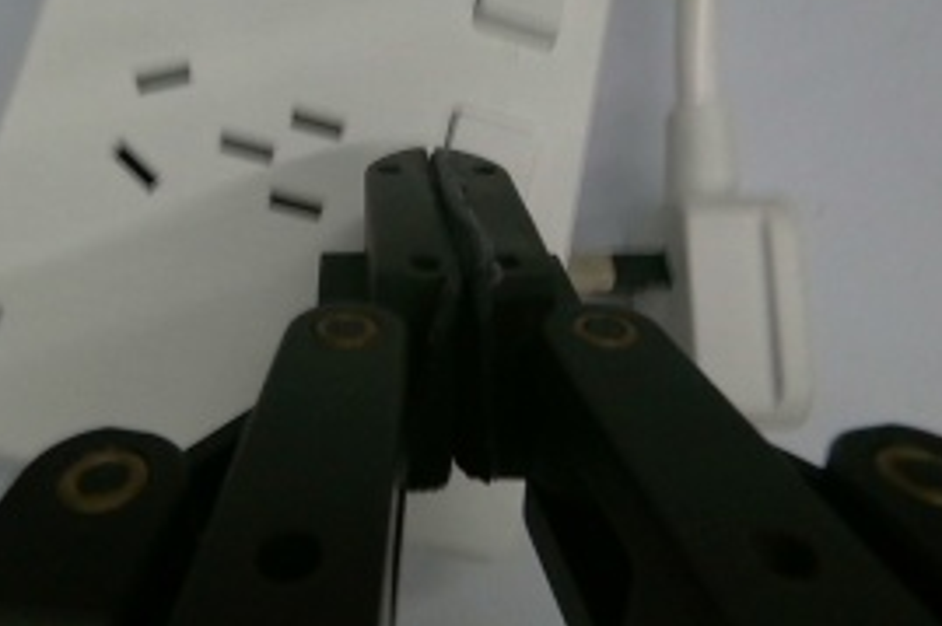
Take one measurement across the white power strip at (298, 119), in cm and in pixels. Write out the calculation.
Physical span ≈ 8.4 cm
Opposite edges: (21, 71), (580, 168)
Span in the image = sqrt((580 - 21)^2 + (168 - 71)^2) = 567 px
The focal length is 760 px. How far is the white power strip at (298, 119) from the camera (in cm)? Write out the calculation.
Distance = focal length * physical span / span in the image = 760 * 8.4 / 567 = 11.3 cm
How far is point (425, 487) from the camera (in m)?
0.078
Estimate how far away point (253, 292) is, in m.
0.106
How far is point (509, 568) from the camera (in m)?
0.129
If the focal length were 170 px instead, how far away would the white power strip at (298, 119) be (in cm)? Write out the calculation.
Distance = focal length * physical span / span in the image = 170 * 8.4 / 567 = 2.5 cm
